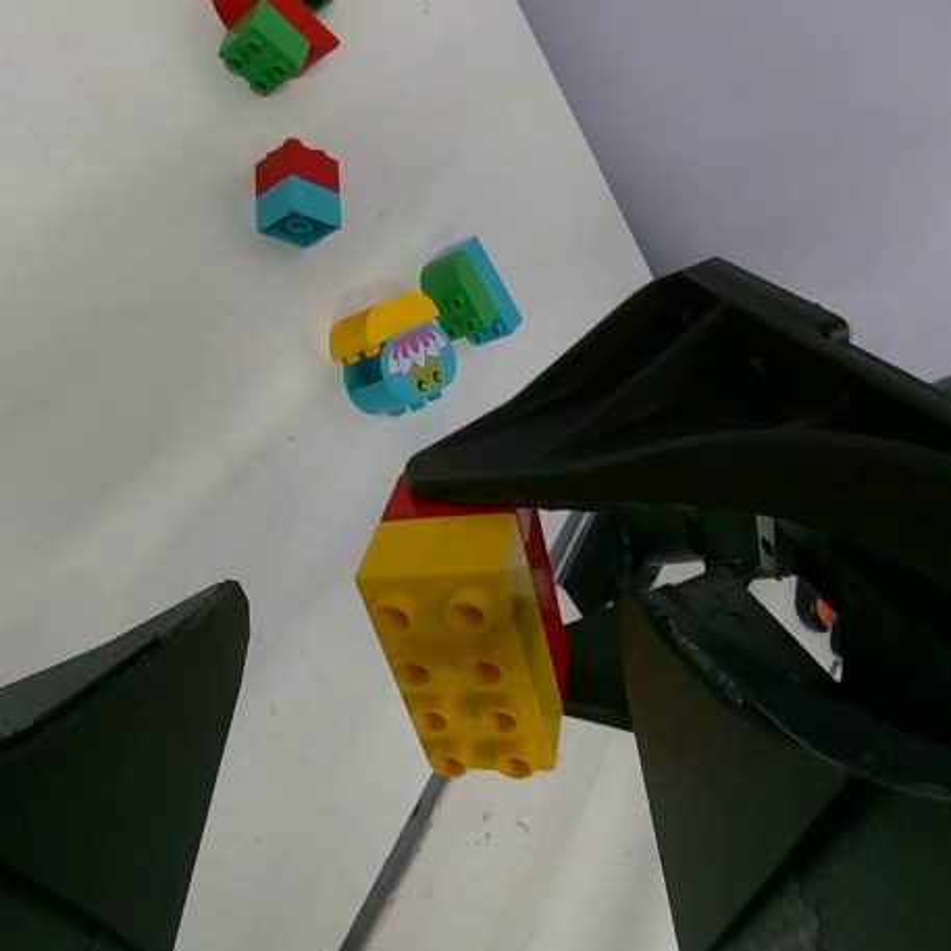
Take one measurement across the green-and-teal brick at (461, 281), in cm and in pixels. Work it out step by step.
Actual size ≈ 6.2 cm
Opposite edges: (445, 250), (490, 339)
Size in pixels = √((490 − 445)² + (339 − 250)²) = 100 px
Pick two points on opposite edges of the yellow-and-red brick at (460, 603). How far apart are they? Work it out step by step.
Actual size ≈ 6.4 cm
Opposite edges: (438, 505), (498, 773)
Size in pixels = √((498 − 438)² + (773 − 505)²) = 275 px
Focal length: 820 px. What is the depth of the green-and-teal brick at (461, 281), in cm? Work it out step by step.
Depth = focal length × actual size / size in pixels = 820 × 6.2 / 100 = 50.8 cm
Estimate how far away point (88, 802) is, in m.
0.090
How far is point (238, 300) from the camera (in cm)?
40.8
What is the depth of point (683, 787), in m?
0.110
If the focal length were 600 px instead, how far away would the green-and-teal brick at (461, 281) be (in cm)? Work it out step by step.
Depth = focal length × actual size / size in pixels = 600 × 6.2 / 100 = 37.2 cm
